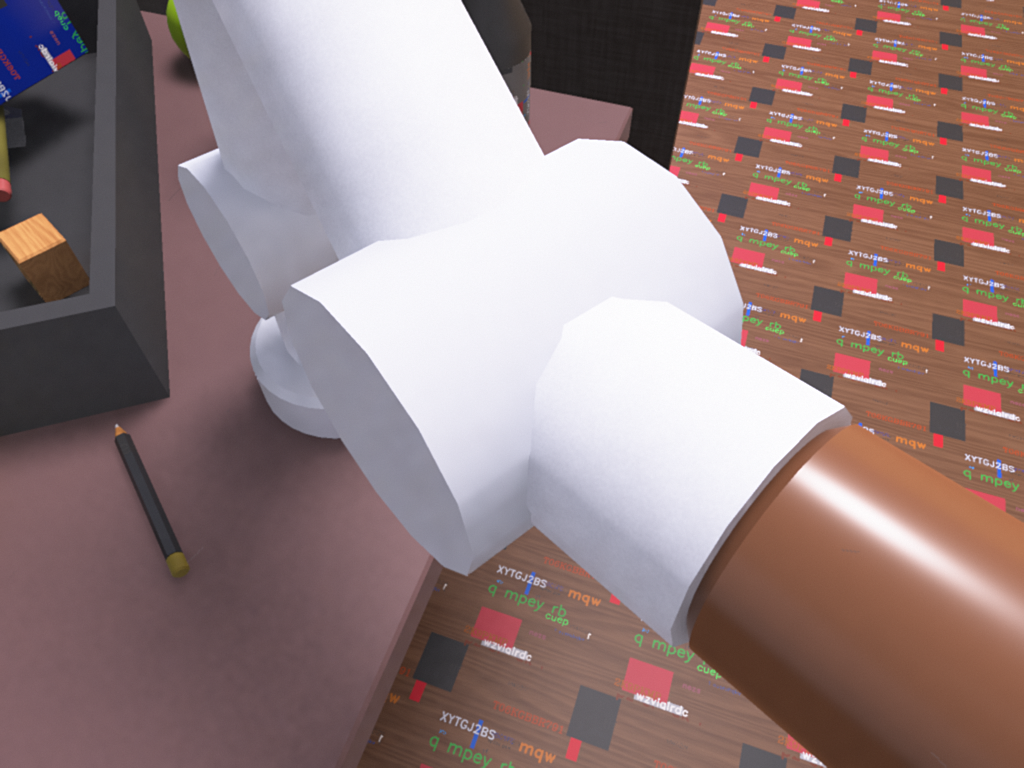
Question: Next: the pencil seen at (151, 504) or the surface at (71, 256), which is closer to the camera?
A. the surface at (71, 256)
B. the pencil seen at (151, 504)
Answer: B.

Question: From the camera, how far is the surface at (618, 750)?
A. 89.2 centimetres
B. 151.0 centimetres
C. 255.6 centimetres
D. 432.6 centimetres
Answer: A.

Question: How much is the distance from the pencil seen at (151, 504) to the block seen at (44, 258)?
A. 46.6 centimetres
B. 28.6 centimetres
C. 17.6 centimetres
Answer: C.

